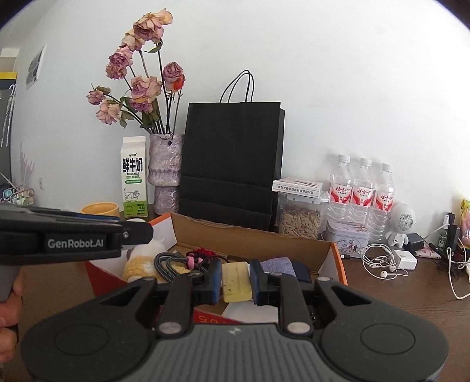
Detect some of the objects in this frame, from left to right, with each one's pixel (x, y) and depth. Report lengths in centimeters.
1. yellow cup: [110, 209]; 45.7 cm
2. milk carton: [133, 167]; 55.8 cm
3. purple flower vase: [164, 164]; 57.2 cm
4. open cardboard box: [181, 233]; 44.9 cm
5. black paper bag: [232, 152]; 51.7 cm
6. clear plastic food container: [298, 215]; 49.1 cm
7. clear plastic water bottle: [340, 188]; 50.8 cm
8. clear plastic water bottle: [361, 200]; 49.3 cm
9. clear plastic water bottle: [377, 222]; 49.6 cm
10. white wired earphones: [387, 261]; 41.4 cm
11. white robot figurine: [402, 220]; 45.2 cm

